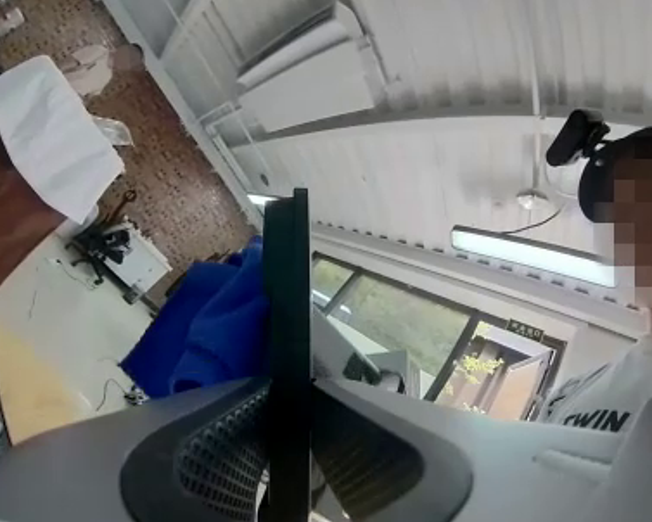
the spot at 265,21 depth value (metres): 1.8
est. distance the spot at 329,26 to the spot at 265,21 (metres): 1.0
range the spot at 479,384 to the spot at 184,419 (metres): 3.0
depth at the spot at 467,331 (metres): 2.6
depth difference (the spot at 329,26 farther than the spot at 364,365) (metres): 1.2
the spot at 372,201 distance from lens (metres): 3.0
depth of the spot at 479,384 (metres): 2.4
